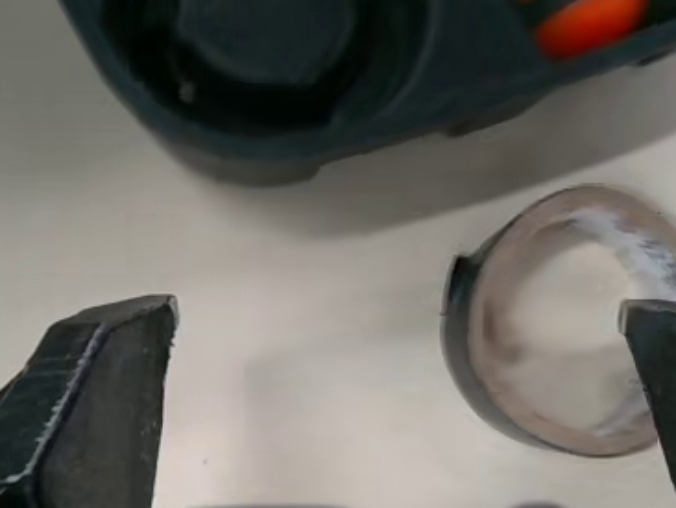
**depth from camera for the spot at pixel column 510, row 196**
Approximately 14.7 cm.

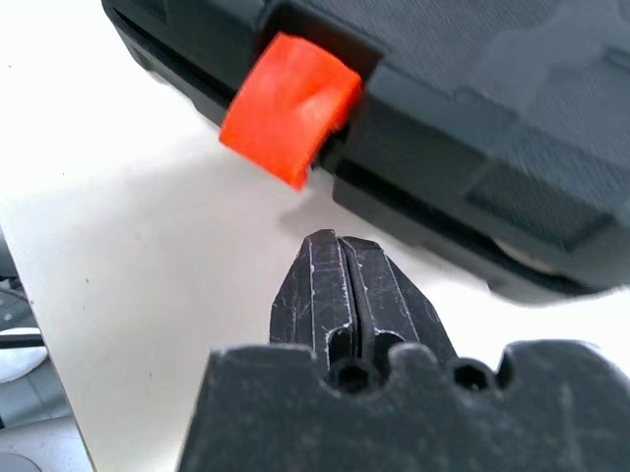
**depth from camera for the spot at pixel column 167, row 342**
Approximately 13.7 cm.

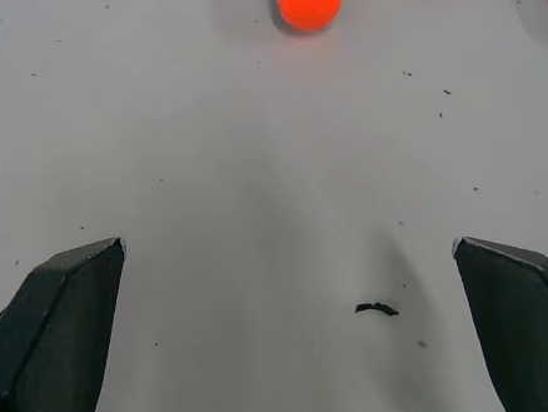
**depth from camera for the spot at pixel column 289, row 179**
Approximately 15.0 cm.

